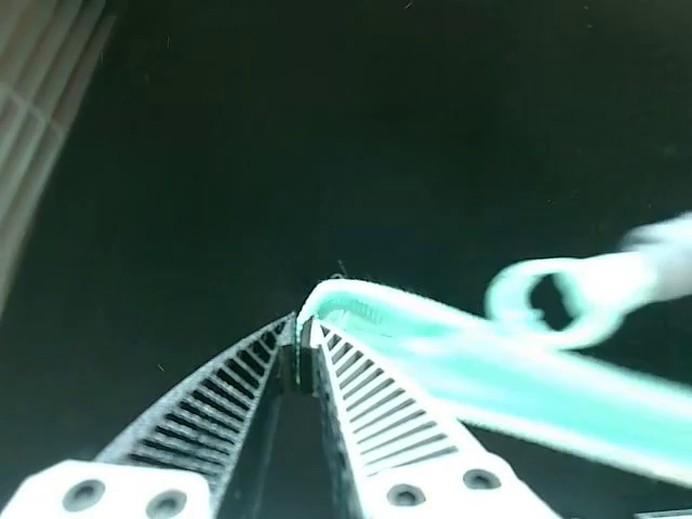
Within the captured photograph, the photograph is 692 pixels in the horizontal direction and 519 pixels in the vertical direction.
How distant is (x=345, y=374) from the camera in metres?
0.11

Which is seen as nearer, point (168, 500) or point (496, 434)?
point (168, 500)

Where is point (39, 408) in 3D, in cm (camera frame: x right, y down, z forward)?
(-20.3, 10.6, 33.8)

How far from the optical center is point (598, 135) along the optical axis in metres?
0.31

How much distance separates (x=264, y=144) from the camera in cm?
34.1

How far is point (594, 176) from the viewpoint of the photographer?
0.30 m

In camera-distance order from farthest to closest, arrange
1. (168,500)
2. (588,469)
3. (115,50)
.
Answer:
(115,50), (588,469), (168,500)

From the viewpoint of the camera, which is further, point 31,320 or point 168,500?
point 31,320

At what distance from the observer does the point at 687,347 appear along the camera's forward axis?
28.5 cm

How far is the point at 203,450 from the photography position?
0.09 meters

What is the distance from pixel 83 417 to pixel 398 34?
1.101 ft

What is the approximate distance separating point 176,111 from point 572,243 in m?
0.28

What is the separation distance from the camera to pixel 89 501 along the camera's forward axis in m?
0.07

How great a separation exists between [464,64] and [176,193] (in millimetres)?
214

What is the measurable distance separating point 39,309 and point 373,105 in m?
0.27

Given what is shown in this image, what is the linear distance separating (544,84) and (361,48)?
0.403ft

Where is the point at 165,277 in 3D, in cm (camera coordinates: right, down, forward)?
(-11.6, 1.6, 33.8)

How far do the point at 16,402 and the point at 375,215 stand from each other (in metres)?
0.28

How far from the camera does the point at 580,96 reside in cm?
31.2

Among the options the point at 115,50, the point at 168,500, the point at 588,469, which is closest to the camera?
the point at 168,500

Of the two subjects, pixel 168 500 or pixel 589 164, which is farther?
pixel 589 164

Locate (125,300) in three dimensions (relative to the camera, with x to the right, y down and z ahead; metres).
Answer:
(-0.144, 0.032, 0.340)

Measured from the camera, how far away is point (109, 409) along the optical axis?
1.081 ft
